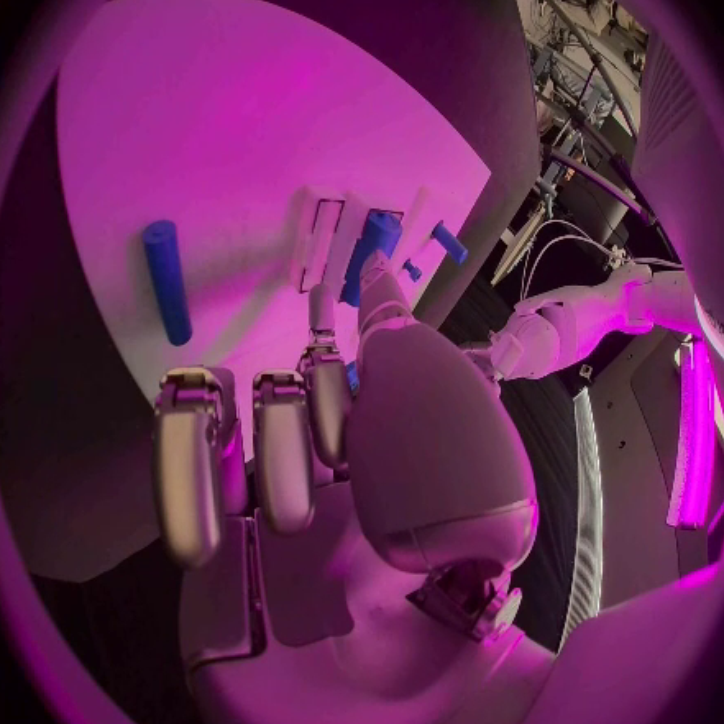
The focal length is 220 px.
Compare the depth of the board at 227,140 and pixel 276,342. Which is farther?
Pixel 276,342.
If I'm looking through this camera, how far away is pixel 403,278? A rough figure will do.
25 cm.
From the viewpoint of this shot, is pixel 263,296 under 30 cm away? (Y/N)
Y.
